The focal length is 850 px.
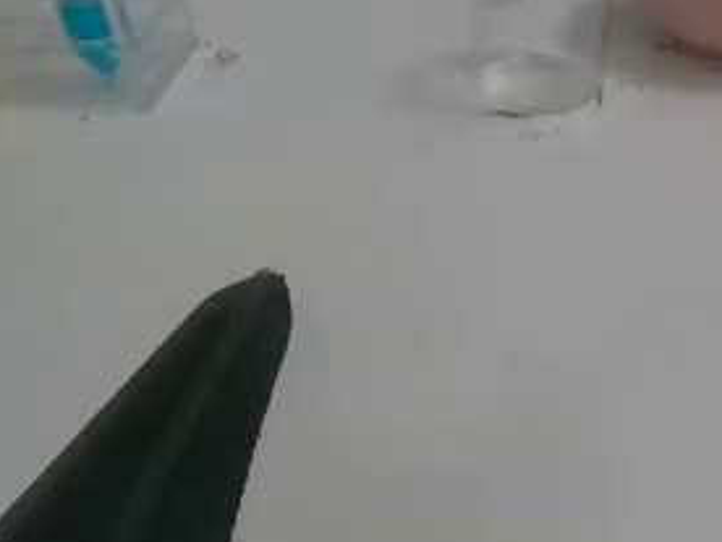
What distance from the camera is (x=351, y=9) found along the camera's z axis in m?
0.574

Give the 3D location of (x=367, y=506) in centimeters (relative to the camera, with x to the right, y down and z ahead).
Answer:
(0.2, 7.2, 26.1)

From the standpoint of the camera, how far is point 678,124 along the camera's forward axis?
1.408 feet

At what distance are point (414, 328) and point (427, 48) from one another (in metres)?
0.250

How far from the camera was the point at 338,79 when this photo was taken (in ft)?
1.619

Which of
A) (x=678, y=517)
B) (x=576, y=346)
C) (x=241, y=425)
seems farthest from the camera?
(x=576, y=346)

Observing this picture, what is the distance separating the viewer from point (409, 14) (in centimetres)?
56.1

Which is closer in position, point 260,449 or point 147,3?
point 260,449

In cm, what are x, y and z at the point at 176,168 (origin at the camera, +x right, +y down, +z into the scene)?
(-8.3, -4.7, 43.1)

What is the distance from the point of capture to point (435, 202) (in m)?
0.390

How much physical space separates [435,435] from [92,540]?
0.207 m

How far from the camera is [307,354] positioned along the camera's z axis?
0.319m

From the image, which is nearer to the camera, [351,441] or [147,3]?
[351,441]

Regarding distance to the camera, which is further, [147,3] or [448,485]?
[147,3]

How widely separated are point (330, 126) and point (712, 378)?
9.59 inches

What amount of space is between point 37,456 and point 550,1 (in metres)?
0.316

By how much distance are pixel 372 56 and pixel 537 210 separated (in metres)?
0.182

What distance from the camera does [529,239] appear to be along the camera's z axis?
0.362 meters

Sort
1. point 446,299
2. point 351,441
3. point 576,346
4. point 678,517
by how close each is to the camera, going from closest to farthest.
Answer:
1. point 678,517
2. point 351,441
3. point 576,346
4. point 446,299

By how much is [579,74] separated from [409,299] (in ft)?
0.639

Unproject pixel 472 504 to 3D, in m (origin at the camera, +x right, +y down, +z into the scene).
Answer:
(0.034, 0.072, 0.256)

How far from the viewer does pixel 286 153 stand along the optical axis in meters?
0.435

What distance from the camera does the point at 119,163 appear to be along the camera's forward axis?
0.440m
